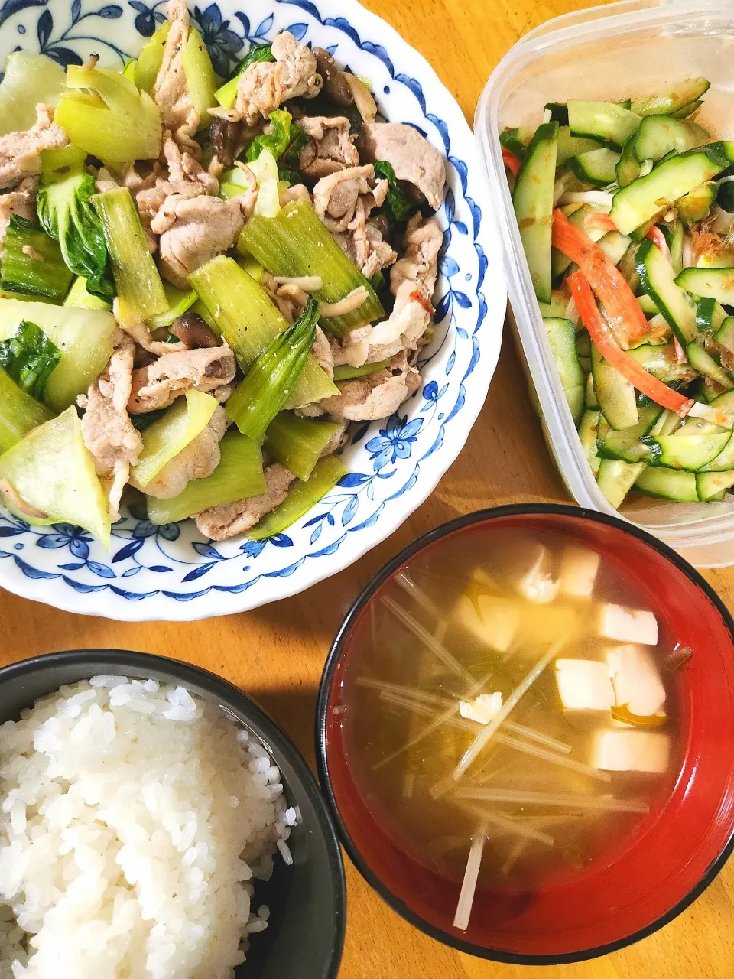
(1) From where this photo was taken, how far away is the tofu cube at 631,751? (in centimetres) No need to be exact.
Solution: 31 cm.
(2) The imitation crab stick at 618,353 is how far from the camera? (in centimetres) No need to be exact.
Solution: 32 cm.
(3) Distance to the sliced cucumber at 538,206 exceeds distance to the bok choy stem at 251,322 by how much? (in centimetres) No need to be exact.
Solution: 4 cm.
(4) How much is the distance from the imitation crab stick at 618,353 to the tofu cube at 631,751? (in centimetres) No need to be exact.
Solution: 12 cm.
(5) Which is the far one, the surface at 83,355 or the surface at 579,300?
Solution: The surface at 579,300.
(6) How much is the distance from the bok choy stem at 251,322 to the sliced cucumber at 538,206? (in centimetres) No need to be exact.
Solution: 10 cm.
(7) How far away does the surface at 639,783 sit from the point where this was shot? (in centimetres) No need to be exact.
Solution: 31 cm.
